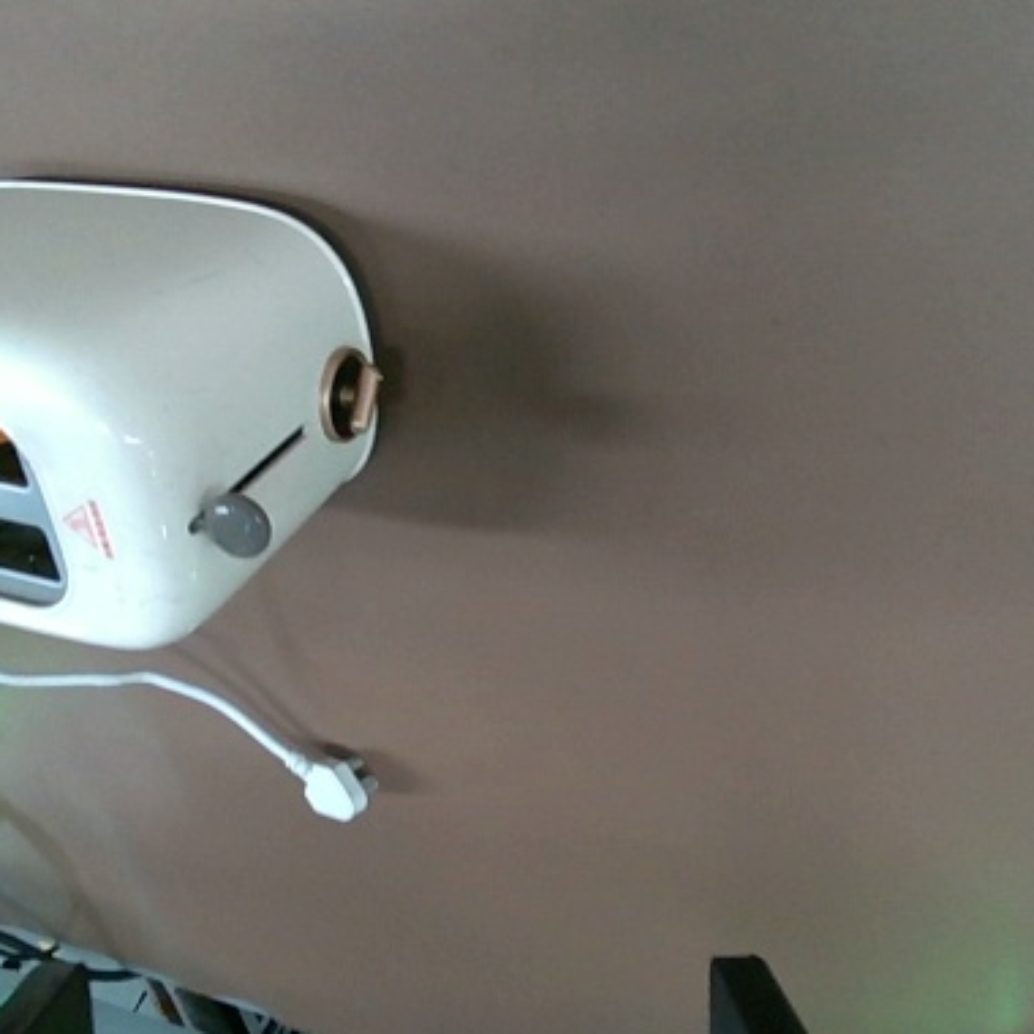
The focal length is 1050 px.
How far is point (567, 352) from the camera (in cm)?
43.4
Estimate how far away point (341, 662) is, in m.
0.600
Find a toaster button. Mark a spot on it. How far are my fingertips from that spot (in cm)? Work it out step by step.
Where the fingertips would meet: at (411, 952), depth ≈ 15.5 cm
Toaster button: at (235, 521), depth ≈ 35.4 cm
Forward = object depth − fingertip depth = 35.4 − 15.5 = 19.9 cm
Right of the fingertips ≈ -7.2 cm
Down from the fingertips ≈ -7.7 cm
Distance = √(forward² + right² + down²) = √(19.9² + (-7.2)² + (-7.7)²) = 22.5 cm
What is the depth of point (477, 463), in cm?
48.4
